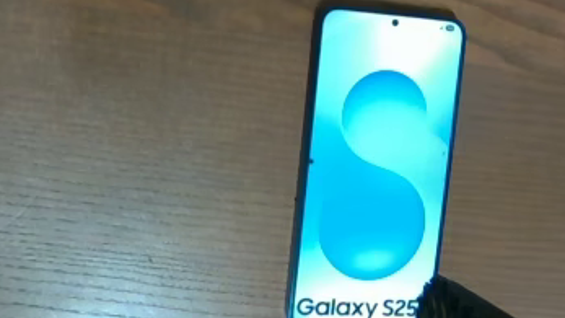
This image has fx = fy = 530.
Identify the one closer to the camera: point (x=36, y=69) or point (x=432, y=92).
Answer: Point (x=36, y=69).
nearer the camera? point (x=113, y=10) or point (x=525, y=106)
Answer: Point (x=113, y=10).
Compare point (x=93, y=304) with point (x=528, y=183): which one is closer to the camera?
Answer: Point (x=93, y=304).
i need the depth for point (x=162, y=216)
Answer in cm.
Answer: About 24.6cm.
